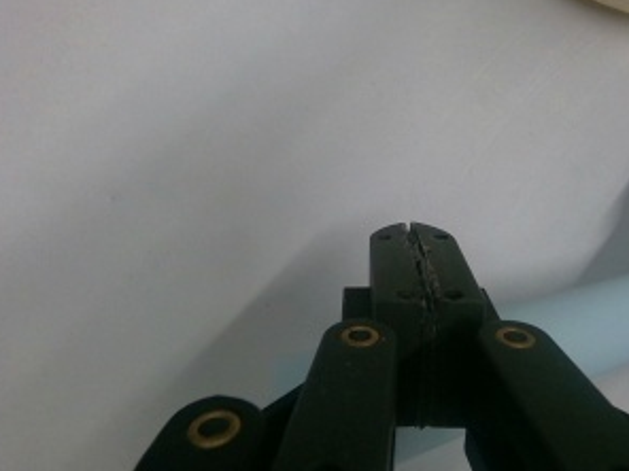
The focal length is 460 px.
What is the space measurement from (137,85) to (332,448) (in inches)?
5.33

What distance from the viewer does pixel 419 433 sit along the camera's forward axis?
10.2 centimetres

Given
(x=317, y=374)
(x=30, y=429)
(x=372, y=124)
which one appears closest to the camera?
(x=317, y=374)

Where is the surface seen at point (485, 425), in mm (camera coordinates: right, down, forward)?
(25, 28, 65)

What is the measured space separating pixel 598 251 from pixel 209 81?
0.13m

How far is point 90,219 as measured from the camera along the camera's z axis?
0.14 meters

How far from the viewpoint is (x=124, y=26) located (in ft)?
0.52

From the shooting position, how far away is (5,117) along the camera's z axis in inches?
5.88

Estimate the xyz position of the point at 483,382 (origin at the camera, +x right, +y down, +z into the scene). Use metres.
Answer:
(0.025, 0.022, 0.066)

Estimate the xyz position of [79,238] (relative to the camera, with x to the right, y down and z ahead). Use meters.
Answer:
(-0.065, 0.001, 0.136)

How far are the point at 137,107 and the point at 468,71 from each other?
0.348 feet

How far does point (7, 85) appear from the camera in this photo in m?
0.15

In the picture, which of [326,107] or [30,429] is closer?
[30,429]

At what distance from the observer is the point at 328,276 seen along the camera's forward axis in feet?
0.42

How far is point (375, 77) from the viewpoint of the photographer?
0.15 m

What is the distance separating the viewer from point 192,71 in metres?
0.15

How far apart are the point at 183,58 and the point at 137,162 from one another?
0.126 ft

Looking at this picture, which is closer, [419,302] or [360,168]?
[419,302]

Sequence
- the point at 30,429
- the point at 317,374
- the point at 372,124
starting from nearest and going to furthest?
the point at 317,374, the point at 30,429, the point at 372,124

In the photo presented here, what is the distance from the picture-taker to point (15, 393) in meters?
0.12

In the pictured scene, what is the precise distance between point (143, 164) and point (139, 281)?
0.116 feet

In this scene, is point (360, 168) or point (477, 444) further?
point (360, 168)

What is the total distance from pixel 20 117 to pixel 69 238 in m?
0.04
